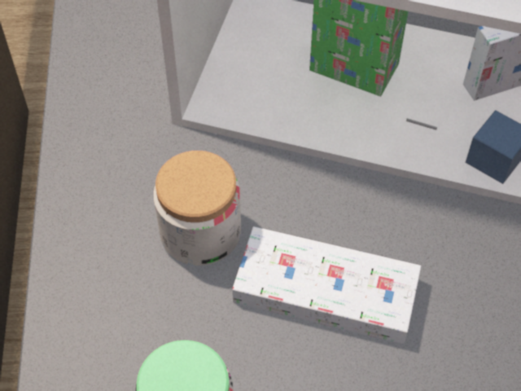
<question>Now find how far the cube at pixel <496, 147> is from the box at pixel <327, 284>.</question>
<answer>Approx. 23.6 centimetres</answer>
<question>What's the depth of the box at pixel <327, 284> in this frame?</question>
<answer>Approx. 94.9 centimetres</answer>
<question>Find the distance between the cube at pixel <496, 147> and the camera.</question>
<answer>Approx. 100.4 centimetres</answer>
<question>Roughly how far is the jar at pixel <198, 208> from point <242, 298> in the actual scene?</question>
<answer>Approx. 10.8 centimetres</answer>
